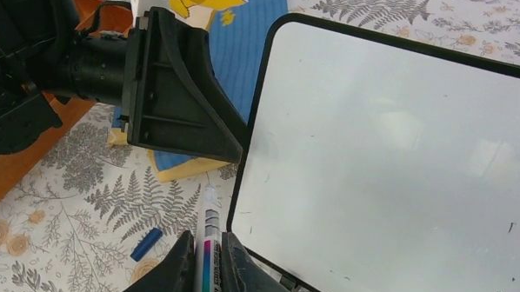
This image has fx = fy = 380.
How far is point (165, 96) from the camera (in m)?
0.28
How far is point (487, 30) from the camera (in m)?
0.46
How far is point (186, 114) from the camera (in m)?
0.28
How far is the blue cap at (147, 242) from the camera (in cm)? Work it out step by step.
Actual size: about 4.1 cm
Edges: (133, 258), (159, 230)
Size in the image = sqrt((159 - 133)^2 + (258 - 230)^2) = 38 px
Distance = focal length * actual size / size in the image = 380 * 4.1 / 38 = 41.0 cm
